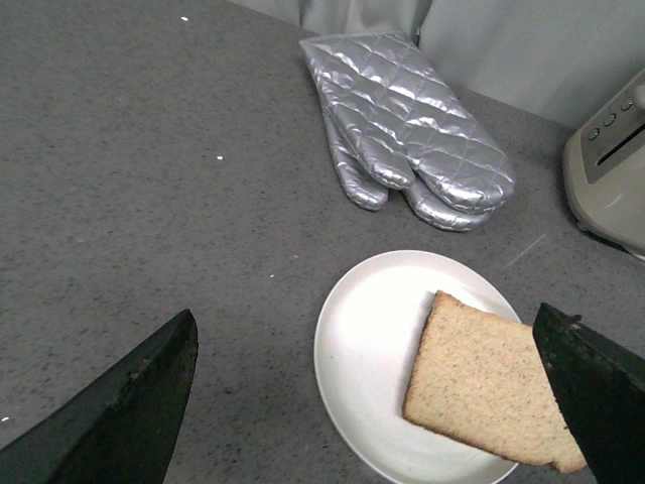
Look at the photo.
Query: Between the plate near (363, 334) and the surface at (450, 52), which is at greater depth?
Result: surface at (450, 52)
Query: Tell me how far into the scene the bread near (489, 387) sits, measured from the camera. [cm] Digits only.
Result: 30.7
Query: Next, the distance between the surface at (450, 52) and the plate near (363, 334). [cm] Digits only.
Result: 38.4
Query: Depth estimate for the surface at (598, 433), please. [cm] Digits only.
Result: 8.1
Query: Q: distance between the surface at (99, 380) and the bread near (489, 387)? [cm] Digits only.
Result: 30.0
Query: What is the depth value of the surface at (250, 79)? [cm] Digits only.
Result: 45.8
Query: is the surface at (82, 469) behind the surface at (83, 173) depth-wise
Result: no
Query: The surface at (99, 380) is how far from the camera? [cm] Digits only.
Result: 7.3
